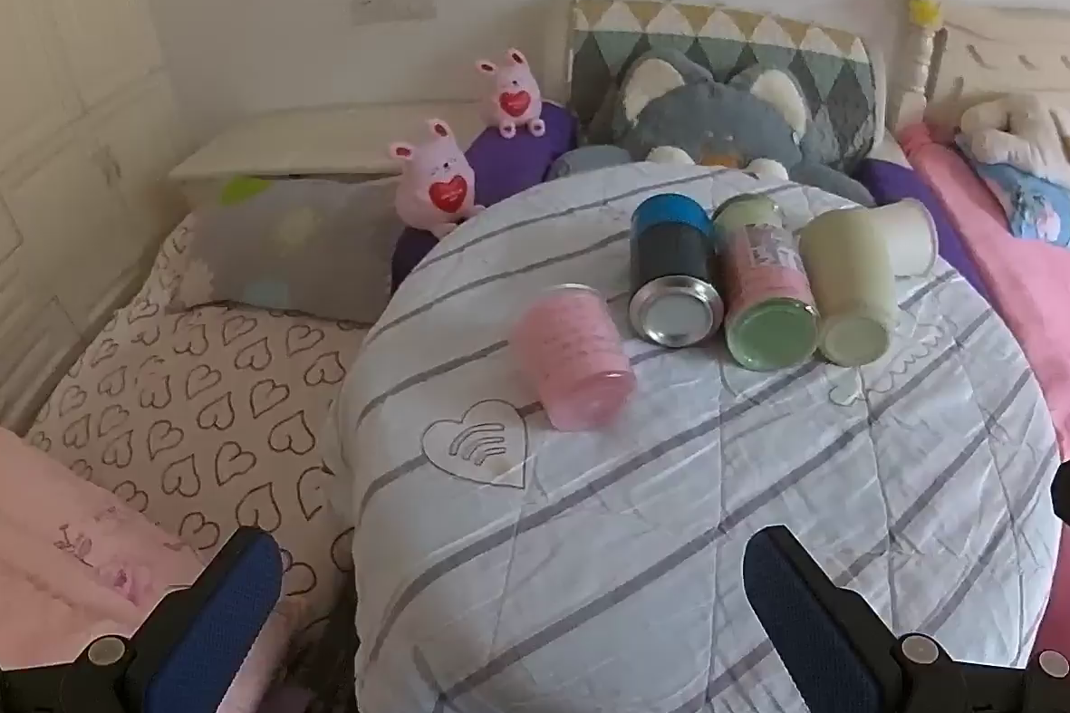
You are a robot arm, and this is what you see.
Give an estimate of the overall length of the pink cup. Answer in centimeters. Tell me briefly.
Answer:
Looks like 8.7 cm.
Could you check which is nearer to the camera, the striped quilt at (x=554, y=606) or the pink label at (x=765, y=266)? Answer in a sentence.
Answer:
The striped quilt is closer to the camera.
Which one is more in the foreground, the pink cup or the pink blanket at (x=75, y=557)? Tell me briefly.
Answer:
Should be the pink cup.
